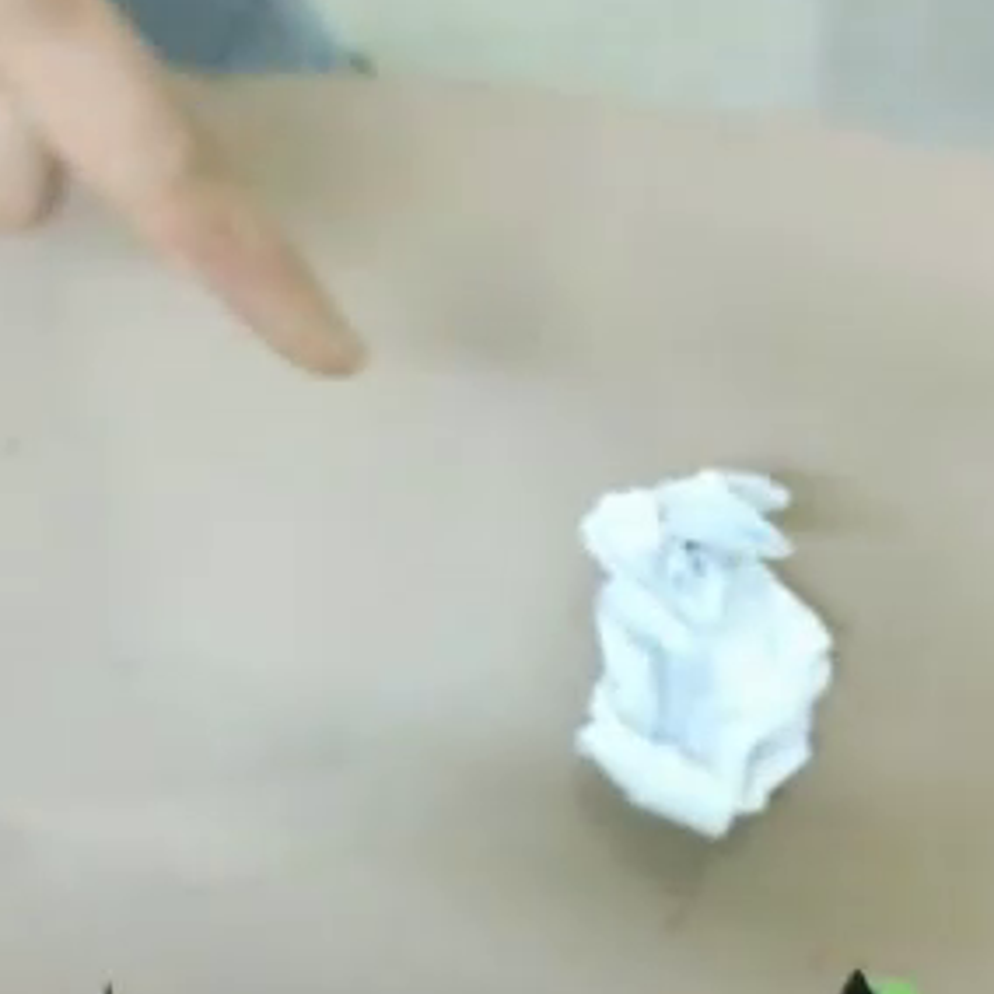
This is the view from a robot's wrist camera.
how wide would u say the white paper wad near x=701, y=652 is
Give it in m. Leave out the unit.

0.049

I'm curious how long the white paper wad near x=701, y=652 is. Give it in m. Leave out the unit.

0.076

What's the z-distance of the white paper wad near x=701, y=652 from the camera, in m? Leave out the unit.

0.256

